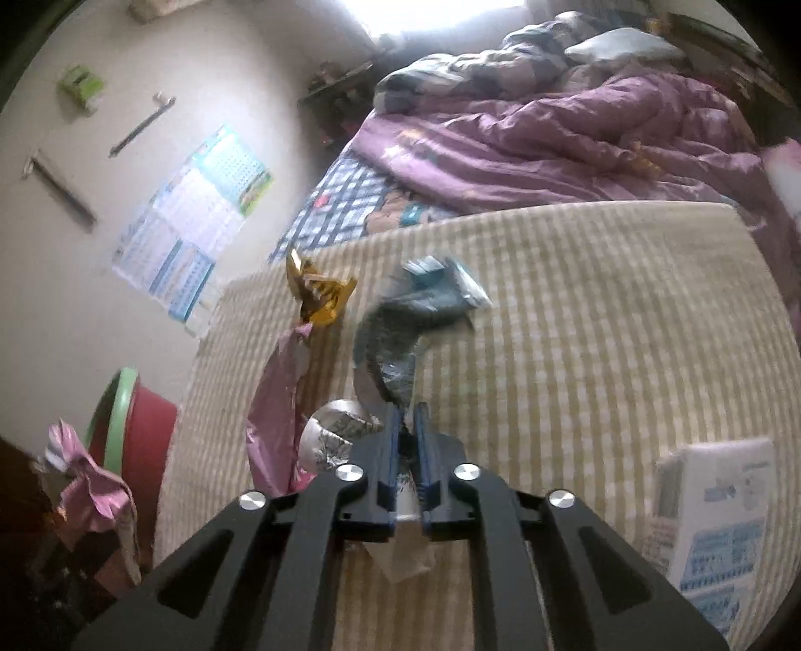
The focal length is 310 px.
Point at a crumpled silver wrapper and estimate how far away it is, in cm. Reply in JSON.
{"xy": [336, 431], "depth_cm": 13.3}
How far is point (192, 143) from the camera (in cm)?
118.7
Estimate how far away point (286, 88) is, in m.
1.715
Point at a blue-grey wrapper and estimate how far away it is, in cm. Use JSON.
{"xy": [431, 291], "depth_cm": 14.8}
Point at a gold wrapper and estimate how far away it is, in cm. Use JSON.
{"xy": [318, 293], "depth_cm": 19.8}
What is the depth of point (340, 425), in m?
0.136
